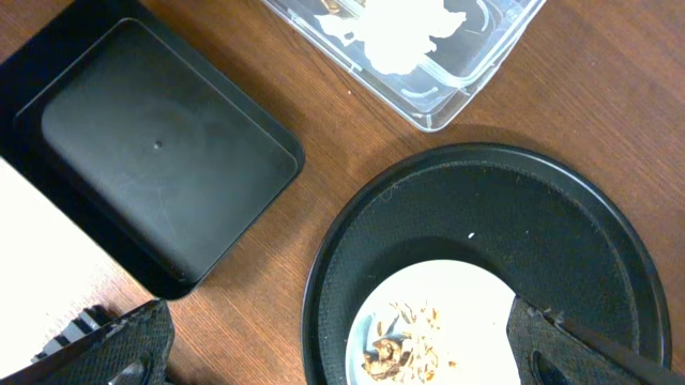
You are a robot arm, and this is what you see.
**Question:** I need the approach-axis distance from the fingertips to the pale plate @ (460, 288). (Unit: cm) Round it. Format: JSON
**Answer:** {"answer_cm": 20}

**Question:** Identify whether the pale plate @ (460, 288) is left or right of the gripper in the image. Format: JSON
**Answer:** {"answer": "right"}

